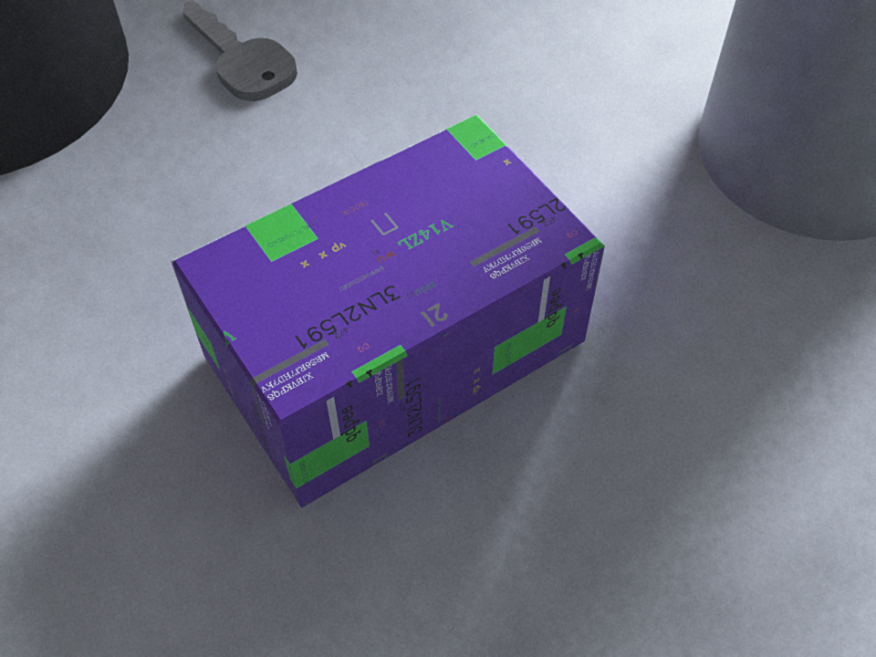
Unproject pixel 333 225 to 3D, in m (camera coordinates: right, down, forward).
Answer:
(-0.023, -0.023, 0.225)

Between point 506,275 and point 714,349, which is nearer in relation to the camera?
point 506,275

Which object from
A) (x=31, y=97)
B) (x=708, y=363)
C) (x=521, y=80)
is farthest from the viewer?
(x=521, y=80)

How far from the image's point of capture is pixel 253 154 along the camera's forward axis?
0.956 feet

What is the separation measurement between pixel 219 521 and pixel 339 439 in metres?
0.04

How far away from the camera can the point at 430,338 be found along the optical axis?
20.9 centimetres

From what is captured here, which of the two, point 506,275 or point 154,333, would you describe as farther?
point 154,333

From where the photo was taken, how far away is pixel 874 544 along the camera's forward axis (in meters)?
0.23

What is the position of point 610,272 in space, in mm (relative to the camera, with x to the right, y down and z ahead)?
(45, -15, 267)

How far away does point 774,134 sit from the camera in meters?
0.26

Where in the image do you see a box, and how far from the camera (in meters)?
(390, 303), 0.213 meters

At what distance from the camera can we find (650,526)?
8.94 inches

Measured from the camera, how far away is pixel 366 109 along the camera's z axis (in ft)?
0.99

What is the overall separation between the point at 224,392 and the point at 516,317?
0.246ft

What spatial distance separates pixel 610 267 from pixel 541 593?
0.09m

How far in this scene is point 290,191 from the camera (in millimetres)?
283

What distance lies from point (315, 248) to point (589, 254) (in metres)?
0.06

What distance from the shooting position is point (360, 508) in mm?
230
